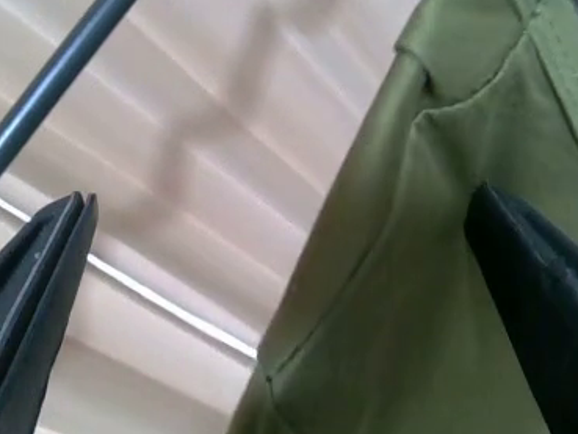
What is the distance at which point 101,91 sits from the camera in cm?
57.2

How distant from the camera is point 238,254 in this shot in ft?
2.35

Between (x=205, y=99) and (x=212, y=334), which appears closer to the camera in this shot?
(x=205, y=99)

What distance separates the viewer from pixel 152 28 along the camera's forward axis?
0.56 m

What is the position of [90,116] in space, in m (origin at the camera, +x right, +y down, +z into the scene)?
(-0.229, -0.116, 0.568)

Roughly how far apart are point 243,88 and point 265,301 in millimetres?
315

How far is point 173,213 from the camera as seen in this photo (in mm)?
643

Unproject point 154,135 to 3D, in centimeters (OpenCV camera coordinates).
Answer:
(-16.7, -10.1, 61.7)

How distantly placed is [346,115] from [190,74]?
0.25 meters

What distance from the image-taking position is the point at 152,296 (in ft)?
2.22

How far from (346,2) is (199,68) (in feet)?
0.75

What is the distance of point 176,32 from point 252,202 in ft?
0.81

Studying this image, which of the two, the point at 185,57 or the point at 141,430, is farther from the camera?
the point at 141,430

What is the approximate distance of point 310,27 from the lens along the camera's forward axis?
2.224 feet

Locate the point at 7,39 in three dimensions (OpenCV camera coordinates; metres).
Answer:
(-0.293, -0.184, 0.506)

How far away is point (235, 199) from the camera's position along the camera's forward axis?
27.54 inches

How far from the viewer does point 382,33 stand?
739 millimetres

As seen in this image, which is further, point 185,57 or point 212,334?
point 212,334

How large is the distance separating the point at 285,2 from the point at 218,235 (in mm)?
312

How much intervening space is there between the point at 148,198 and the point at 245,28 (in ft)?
0.79

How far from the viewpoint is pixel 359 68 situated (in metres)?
0.74
